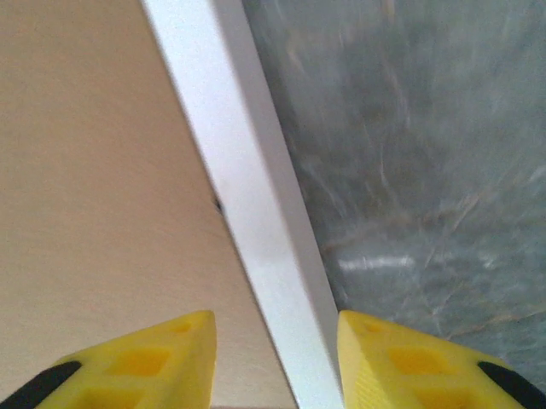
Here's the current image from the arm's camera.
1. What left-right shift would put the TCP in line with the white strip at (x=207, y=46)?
2.0 cm left.
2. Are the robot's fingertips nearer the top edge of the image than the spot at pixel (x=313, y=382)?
Yes.
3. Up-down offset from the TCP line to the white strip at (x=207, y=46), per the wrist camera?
7.1 cm up.
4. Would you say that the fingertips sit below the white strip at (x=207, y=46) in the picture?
Yes.
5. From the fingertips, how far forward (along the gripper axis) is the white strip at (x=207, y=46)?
3.6 cm.
